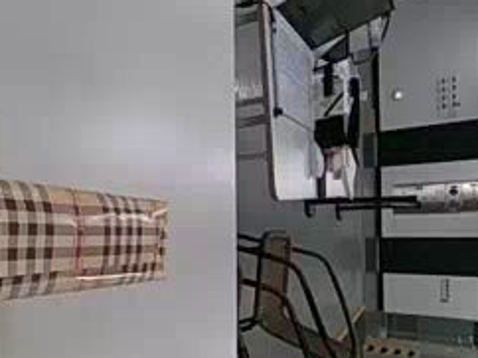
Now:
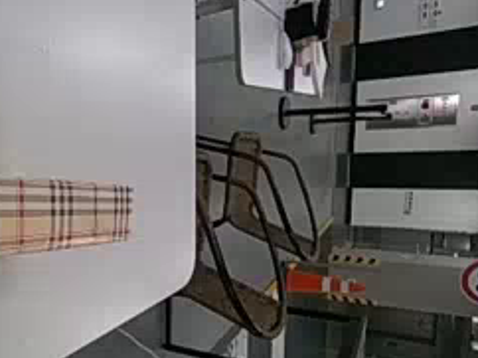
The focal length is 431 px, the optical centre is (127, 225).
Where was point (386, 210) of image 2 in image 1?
[421, 297]
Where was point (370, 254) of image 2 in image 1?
[408, 346]
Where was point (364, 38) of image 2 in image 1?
[384, 127]
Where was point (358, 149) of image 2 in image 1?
[386, 233]
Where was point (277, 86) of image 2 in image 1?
[310, 195]
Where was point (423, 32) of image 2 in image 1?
[444, 122]
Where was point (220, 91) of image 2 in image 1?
[245, 184]
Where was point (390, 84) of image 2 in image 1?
[414, 170]
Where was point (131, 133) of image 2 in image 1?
[169, 313]
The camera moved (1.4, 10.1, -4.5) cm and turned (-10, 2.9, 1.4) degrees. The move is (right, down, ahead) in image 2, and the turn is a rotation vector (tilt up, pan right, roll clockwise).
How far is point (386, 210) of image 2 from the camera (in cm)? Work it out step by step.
Match in image 1: (421, 297)
Lens distortion: small
Corrected for the turn = (421, 297) rotated by (10, -2.9, -1.4) degrees = (388, 213)
Disparity in y = 213 - 210 = 3 px, too small to triangulate
Estimated depth ≈ 845.7 cm
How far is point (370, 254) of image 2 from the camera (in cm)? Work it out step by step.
Match in image 1: (408, 346)
Lens distortion: small
Corrected for the turn = (408, 346) rotated by (10, -2.9, -1.4) degrees = (372, 259)
Disparity in y = 259 - 254 = 5 px, too small to triangulate
Estimated depth ≈ 724.9 cm
